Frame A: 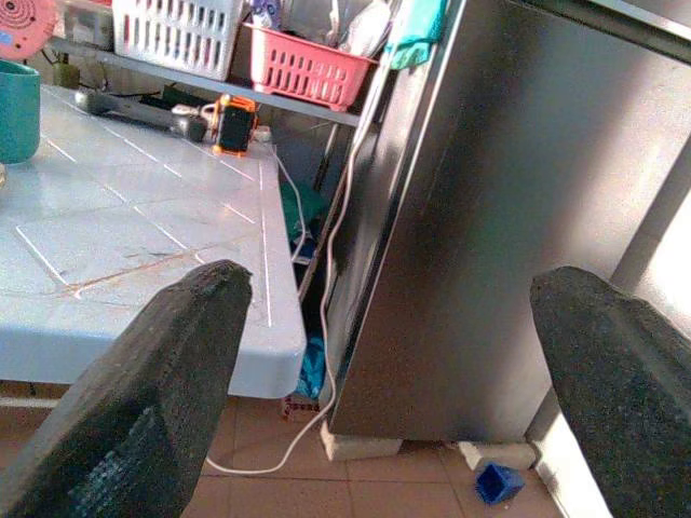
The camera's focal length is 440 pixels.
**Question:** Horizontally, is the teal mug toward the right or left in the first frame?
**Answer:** Left

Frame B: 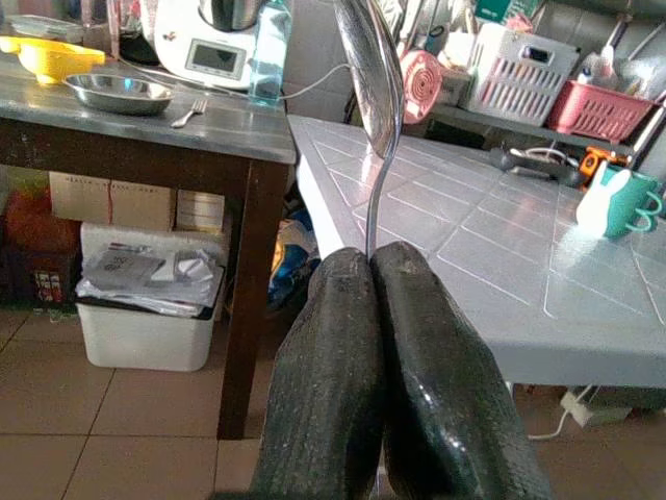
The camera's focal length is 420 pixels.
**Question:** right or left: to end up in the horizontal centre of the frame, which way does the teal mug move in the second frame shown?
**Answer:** Left

